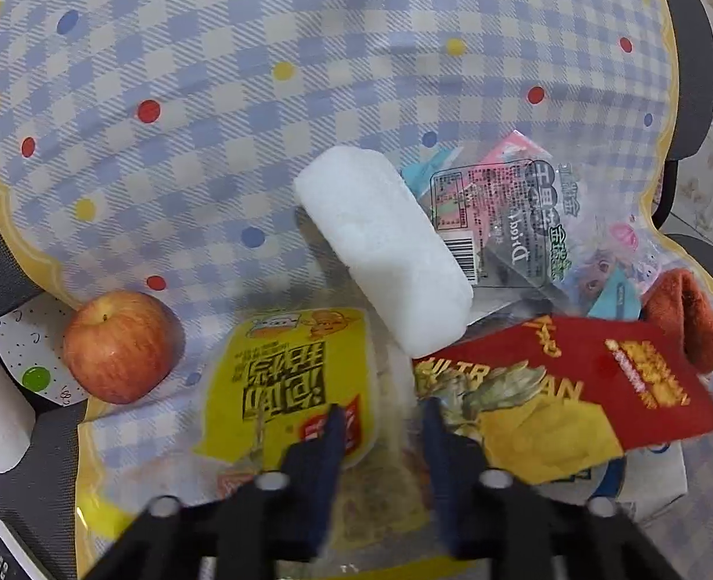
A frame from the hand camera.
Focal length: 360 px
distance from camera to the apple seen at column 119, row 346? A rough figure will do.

Approx. 7 inches

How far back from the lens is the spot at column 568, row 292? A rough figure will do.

Approx. 7 inches

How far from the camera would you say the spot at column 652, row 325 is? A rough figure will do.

Approx. 6 inches

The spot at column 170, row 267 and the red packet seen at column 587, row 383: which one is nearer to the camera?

The red packet seen at column 587, row 383

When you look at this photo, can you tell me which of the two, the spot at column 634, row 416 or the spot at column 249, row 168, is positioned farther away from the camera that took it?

The spot at column 249, row 168

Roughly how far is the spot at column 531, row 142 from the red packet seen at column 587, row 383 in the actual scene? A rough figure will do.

Approx. 7 inches

